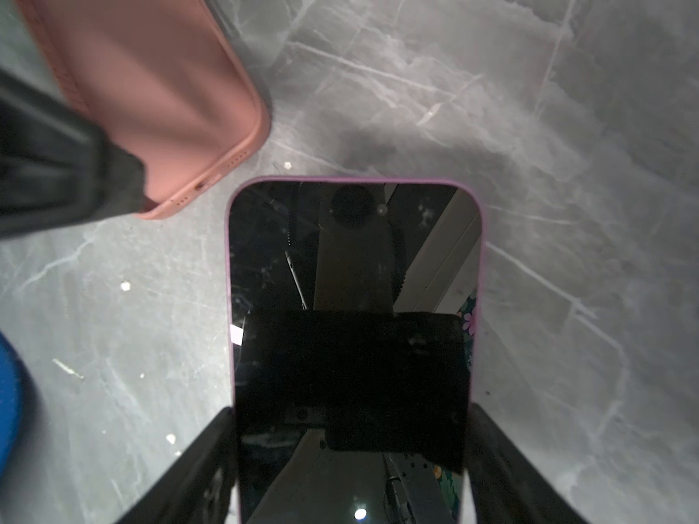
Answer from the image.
Question: From this vantage point, how far off is point (620,88)?
Answer: 10.5 centimeters

Question: From this vantage point, how far off is point (160,389)?
Answer: 13.8 centimeters

Question: From this vantage point, how far off is point (455,26)?
Answer: 11.1 centimeters

Question: From this vantage point, how far off is point (204,81)?
Answer: 12.6 centimeters

Question: From this vantage point, how far off is point (75,395)?
Answer: 14.5 centimeters

